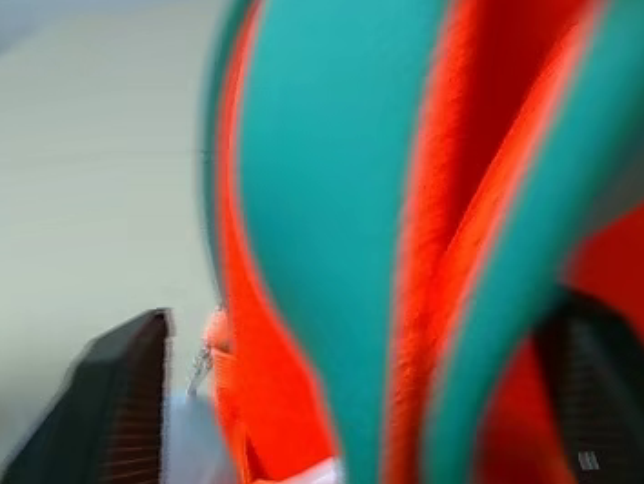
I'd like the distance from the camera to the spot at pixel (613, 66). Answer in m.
0.094 meters.

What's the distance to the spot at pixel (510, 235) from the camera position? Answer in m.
0.099 meters.

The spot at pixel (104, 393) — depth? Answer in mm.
99 millimeters.

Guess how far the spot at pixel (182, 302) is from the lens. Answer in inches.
18.2 inches.

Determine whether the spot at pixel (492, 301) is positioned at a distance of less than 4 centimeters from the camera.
No.

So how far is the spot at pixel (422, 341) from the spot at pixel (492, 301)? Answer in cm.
1.3 centimeters.

